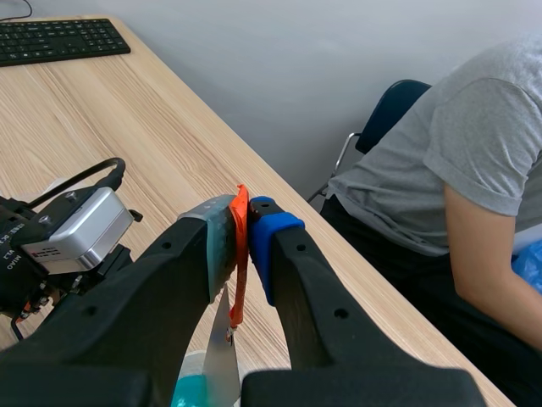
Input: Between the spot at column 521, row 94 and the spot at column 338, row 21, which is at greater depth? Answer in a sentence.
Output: The spot at column 338, row 21 is further.
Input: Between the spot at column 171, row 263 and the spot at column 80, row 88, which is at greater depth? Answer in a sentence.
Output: The spot at column 80, row 88 is further.
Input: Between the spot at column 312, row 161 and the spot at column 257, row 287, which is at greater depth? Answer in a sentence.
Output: The spot at column 312, row 161 is further.
